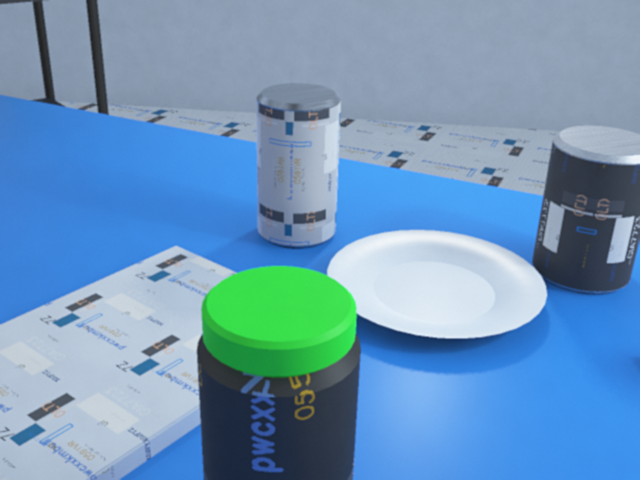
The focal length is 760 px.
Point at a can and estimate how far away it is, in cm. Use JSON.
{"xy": [297, 164], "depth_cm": 58.7}
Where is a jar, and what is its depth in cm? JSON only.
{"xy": [278, 377], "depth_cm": 26.5}
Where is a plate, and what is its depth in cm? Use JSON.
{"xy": [439, 283], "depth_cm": 57.2}
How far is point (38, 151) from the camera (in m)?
0.810
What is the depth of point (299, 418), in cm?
26.9
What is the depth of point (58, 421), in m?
0.410
